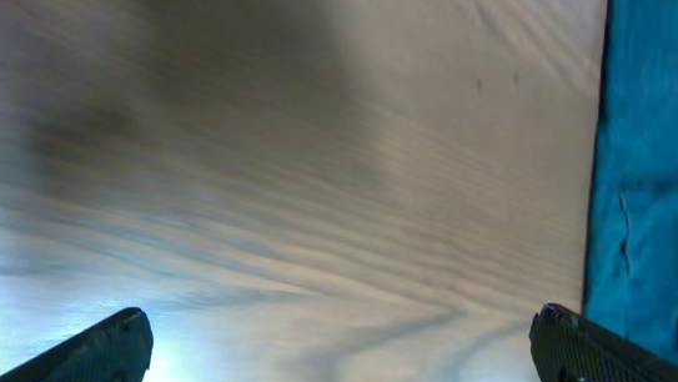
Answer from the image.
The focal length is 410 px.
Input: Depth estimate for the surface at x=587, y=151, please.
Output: ~327 millimetres
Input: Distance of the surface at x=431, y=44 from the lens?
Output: ~235 millimetres
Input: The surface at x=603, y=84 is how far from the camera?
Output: ~338 millimetres
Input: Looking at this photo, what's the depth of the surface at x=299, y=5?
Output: ~192 millimetres
